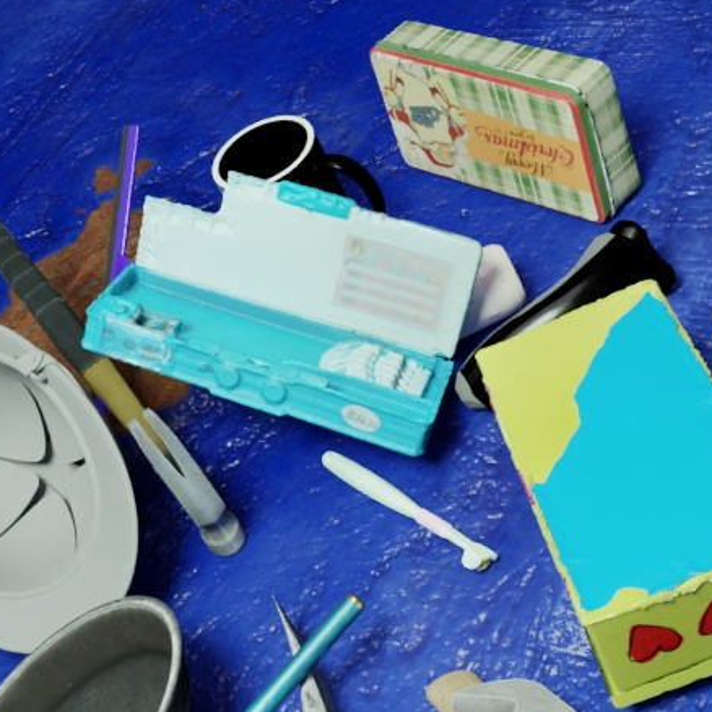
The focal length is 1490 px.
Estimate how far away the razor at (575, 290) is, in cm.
95.2
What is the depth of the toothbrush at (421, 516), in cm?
91.8
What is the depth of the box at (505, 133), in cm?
107.6
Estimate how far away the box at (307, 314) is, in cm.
93.9
